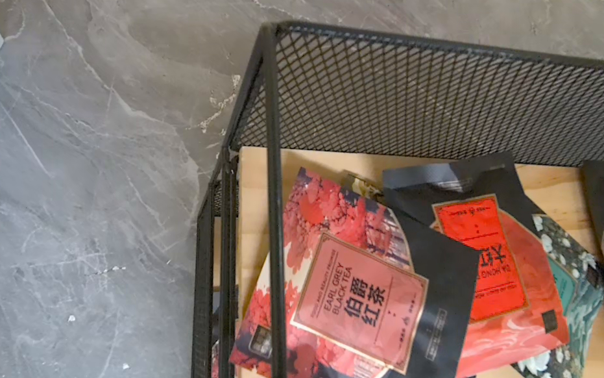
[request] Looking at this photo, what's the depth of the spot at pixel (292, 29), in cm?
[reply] 12.6 centimetres or so.
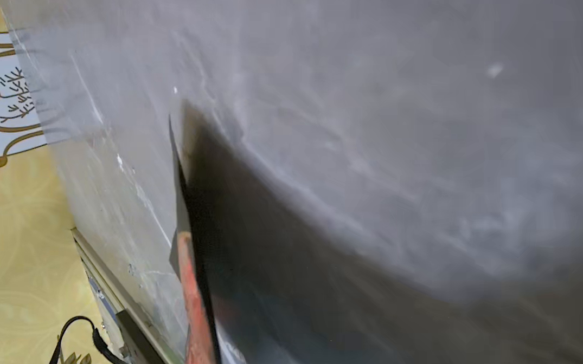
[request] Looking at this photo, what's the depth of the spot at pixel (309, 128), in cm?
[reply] 7.5 centimetres or so.
